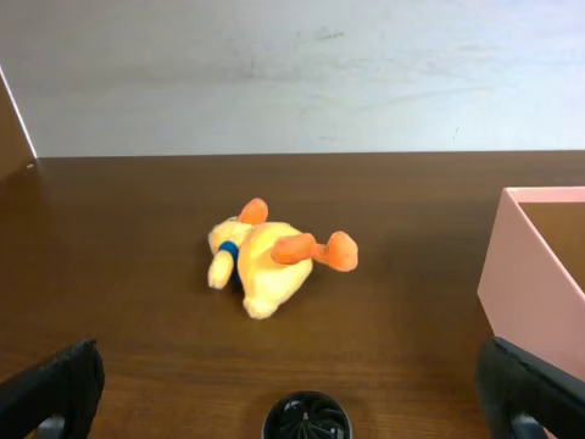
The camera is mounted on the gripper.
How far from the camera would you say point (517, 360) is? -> It's about 0.079 m away.
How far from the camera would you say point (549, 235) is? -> It's about 0.302 m away.
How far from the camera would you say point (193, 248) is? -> It's about 0.427 m away.
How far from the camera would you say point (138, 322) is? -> It's about 0.338 m away.
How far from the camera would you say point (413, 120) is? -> It's about 0.573 m away.
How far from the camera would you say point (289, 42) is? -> It's about 0.539 m away.
